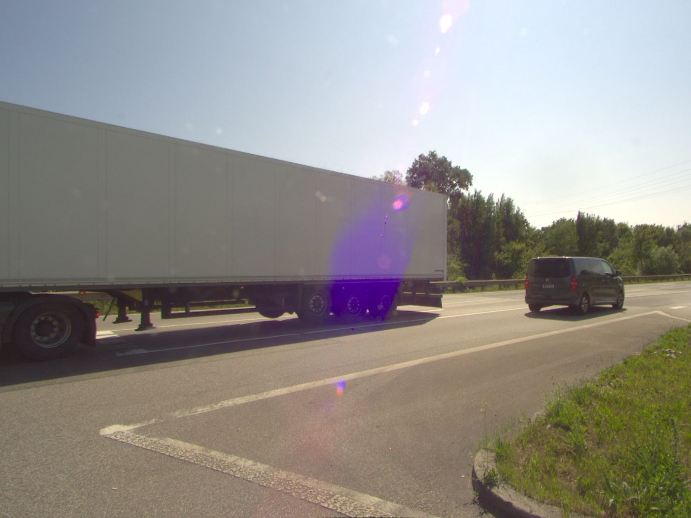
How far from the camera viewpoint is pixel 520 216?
60599 mm

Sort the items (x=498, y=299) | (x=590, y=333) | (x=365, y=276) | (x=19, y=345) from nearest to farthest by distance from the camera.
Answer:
(x=19, y=345) → (x=590, y=333) → (x=365, y=276) → (x=498, y=299)

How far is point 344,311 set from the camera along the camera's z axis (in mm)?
11676

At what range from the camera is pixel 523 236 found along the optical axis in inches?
2258

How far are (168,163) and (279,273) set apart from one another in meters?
3.32

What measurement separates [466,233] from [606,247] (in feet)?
105

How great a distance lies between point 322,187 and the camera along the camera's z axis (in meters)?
11.1

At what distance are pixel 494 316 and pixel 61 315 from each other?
1167 centimetres

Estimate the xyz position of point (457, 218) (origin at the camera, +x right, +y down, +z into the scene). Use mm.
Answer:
(14125, -4954, 52885)

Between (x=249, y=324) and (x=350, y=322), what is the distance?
2822mm

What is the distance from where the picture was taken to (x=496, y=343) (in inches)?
332

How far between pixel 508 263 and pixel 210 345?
44.4m

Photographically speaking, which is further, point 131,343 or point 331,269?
point 331,269

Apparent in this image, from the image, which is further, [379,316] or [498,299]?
[498,299]

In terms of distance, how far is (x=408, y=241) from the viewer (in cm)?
1328

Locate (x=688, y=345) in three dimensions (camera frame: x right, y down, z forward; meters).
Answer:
(6.14, 1.50, 7.28)

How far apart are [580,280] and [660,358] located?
753 cm

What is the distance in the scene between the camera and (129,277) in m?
8.06

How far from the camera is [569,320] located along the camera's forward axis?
491 inches

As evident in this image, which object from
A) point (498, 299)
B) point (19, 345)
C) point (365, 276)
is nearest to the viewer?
point (19, 345)

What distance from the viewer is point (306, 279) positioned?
35.2 ft

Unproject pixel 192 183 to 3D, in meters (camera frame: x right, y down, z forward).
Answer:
(-3.12, -1.49, 8.88)

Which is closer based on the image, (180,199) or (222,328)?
(180,199)
